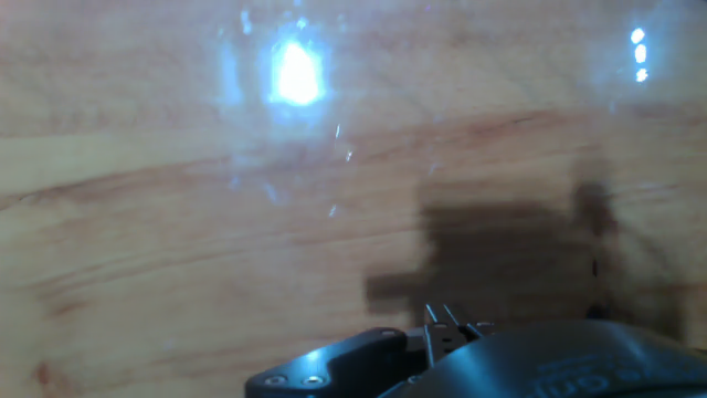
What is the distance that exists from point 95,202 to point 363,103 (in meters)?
0.22

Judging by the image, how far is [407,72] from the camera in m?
0.37

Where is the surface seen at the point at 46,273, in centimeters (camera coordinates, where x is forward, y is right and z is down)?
(38.7, -24.2, 5.6)

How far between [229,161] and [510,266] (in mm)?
233

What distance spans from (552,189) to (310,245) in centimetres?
19.2

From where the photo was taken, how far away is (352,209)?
1.263ft

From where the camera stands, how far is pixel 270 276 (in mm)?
391

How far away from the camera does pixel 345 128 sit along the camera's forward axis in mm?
377

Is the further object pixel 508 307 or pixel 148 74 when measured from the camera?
pixel 508 307

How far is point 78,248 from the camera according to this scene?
1.263 ft

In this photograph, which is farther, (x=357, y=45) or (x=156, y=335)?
(x=156, y=335)

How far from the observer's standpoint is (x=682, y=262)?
0.40 metres

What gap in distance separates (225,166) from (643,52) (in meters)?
0.33

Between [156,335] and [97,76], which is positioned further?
[156,335]

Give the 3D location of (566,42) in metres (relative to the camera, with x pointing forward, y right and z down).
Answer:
(0.373, 0.153, -0.118)

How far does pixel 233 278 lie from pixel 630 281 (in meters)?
0.31

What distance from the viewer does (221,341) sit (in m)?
0.40

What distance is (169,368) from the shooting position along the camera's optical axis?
0.40 m

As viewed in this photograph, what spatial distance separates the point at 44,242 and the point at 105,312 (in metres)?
0.07

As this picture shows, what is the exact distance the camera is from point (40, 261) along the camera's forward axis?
38.6 cm

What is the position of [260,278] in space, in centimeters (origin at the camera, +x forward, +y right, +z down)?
(39.1, -7.8, 6.0)
